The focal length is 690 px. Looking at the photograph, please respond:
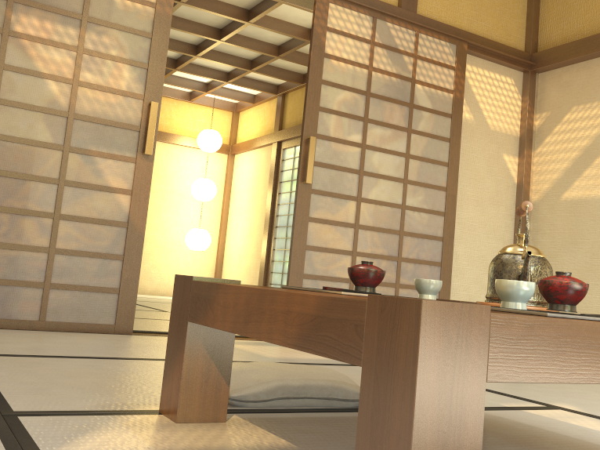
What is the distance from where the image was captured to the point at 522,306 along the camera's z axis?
1284mm

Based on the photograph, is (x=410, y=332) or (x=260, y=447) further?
(x=260, y=447)

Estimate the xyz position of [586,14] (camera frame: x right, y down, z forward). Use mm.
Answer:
(2171, -1594, 5164)

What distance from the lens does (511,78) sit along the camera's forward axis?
5491 mm

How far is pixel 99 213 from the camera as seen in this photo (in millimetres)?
3767

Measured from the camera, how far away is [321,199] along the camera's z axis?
14.6ft

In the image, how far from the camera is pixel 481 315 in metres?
1.01

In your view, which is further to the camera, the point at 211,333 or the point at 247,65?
the point at 247,65

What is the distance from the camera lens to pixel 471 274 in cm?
522

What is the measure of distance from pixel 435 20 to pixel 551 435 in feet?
12.2

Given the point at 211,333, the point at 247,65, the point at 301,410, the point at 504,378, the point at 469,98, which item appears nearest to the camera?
the point at 504,378

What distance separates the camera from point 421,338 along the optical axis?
0.95 meters

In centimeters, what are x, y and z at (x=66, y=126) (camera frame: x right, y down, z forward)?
(-123, -52, 369)

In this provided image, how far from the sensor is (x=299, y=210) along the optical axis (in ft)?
14.3

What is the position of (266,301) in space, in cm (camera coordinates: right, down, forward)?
(-6, 15, 135)

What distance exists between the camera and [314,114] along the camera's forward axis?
4443 millimetres

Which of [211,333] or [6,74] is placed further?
[6,74]

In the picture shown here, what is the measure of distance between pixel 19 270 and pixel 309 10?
395 centimetres

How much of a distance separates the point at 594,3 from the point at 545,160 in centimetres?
122

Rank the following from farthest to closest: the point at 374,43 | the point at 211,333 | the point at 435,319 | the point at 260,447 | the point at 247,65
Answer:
the point at 247,65 > the point at 374,43 > the point at 211,333 > the point at 260,447 > the point at 435,319

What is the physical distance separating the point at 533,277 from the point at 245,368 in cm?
90

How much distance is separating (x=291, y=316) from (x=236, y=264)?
891 cm

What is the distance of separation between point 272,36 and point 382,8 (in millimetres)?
3021
